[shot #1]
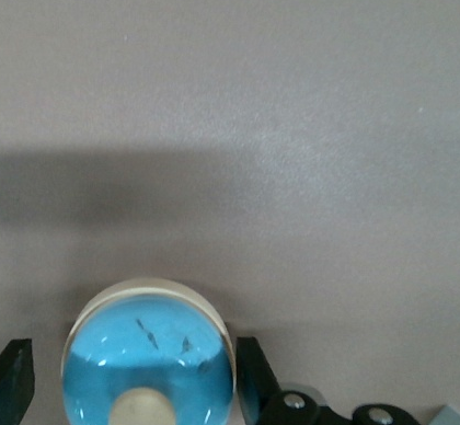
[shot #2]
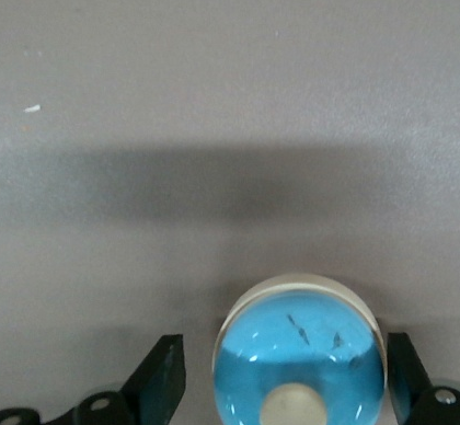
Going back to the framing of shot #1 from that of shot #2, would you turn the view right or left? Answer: right
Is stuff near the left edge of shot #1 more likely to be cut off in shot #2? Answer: no
